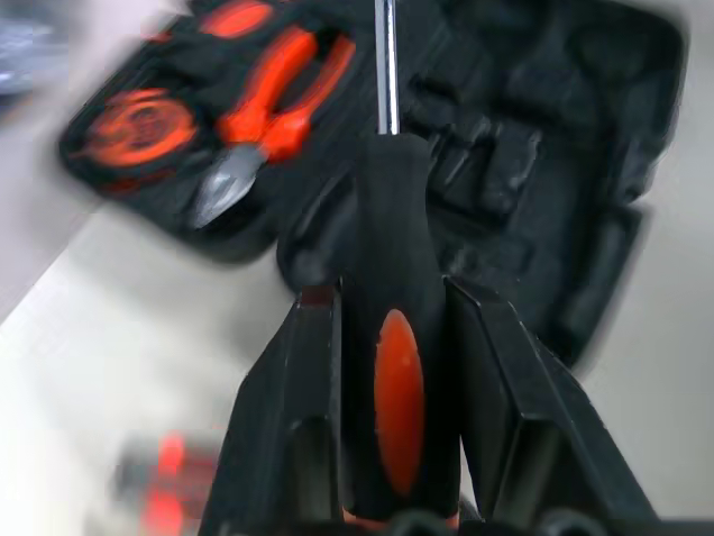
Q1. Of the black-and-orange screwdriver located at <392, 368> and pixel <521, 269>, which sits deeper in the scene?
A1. Pixel <521, 269>

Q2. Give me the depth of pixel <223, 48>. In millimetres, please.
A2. 238 mm

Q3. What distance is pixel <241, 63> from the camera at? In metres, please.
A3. 0.233 m

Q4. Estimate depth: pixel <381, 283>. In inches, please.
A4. 3.1 in

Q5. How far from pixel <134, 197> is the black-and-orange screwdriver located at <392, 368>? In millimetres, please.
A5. 191 mm

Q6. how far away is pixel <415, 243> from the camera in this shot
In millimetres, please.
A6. 82 mm

